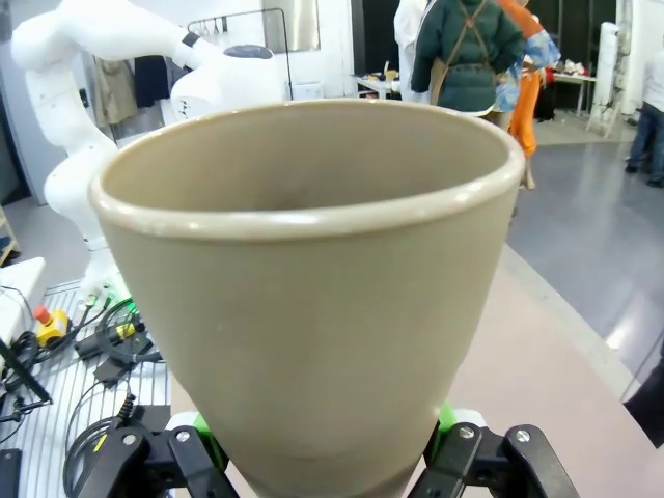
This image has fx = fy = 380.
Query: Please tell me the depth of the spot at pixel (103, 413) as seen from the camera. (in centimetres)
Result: Around 59.8 centimetres.
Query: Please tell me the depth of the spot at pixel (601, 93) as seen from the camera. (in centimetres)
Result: Around 403.7 centimetres.
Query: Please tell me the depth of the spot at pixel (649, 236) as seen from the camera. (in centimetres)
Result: Around 206.6 centimetres.
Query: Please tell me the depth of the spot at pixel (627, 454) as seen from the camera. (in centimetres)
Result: Around 33.1 centimetres.
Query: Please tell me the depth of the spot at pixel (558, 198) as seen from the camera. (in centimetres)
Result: Around 251.6 centimetres.
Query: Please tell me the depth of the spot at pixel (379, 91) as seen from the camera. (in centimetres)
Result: Around 272.0 centimetres.
